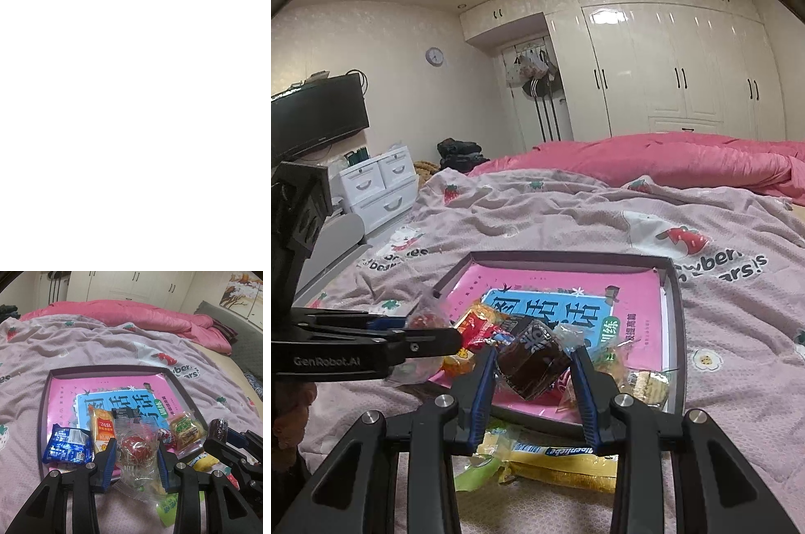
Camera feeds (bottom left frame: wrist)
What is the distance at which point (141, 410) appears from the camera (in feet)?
0.804

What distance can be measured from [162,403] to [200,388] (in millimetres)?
158

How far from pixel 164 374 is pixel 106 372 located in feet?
0.513

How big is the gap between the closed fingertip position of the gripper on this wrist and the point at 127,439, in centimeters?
3.0

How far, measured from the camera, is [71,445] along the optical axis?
0.146 meters

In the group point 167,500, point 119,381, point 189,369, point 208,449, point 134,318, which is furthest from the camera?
point 134,318

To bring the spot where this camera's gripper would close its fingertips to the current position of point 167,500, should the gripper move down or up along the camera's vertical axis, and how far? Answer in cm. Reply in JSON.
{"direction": "down", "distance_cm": 9.6}

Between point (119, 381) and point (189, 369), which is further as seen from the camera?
point (189, 369)

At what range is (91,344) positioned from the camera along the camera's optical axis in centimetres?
34.0

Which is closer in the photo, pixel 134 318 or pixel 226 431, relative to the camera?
pixel 226 431

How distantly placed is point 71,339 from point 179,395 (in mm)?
376

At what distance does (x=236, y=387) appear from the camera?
0.417 m

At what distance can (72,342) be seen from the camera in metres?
0.341

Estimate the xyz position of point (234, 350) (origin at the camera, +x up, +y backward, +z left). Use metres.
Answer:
(0.671, -1.045, -1.250)

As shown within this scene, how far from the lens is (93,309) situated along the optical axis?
1.601 feet

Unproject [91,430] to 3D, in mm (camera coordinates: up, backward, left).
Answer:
(-37, -163, 55)

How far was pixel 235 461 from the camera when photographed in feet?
0.261

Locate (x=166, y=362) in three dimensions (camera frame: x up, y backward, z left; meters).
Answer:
(0.128, -0.376, -0.110)

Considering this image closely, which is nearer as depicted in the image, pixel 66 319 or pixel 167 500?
pixel 167 500

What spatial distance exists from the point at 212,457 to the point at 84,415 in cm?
24.4

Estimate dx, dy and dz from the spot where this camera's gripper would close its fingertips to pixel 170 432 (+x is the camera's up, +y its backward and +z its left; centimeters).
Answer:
(-0.6, -6.1, -5.7)

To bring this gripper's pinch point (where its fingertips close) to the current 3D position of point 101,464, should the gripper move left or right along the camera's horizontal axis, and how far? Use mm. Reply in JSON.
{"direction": "left", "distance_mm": 27}

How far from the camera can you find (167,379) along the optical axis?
327mm

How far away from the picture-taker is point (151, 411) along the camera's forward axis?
0.824 feet

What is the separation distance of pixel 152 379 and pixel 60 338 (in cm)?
32.0

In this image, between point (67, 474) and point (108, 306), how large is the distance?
0.770m

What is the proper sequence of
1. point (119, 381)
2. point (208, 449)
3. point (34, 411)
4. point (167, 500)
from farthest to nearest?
point (119, 381) → point (34, 411) → point (167, 500) → point (208, 449)
